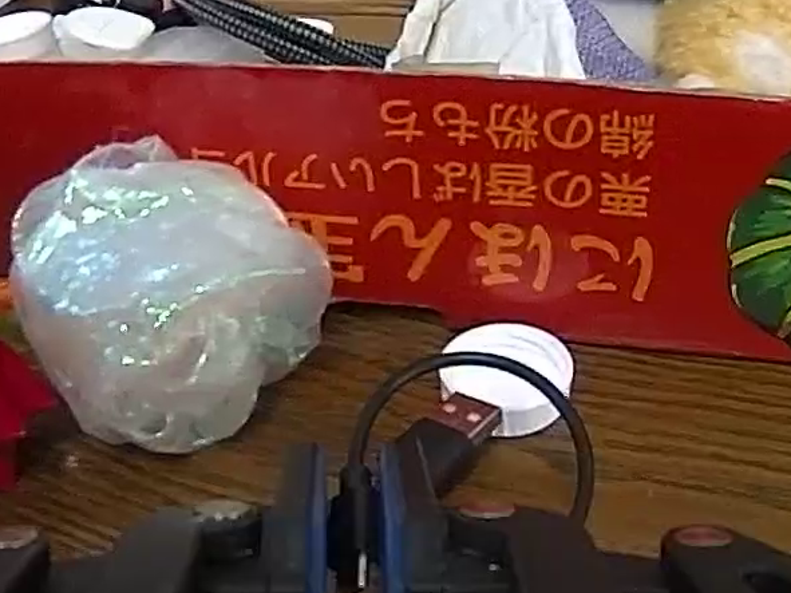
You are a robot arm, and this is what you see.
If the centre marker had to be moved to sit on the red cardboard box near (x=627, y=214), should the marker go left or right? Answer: Right
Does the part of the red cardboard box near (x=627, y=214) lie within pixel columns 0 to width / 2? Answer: No
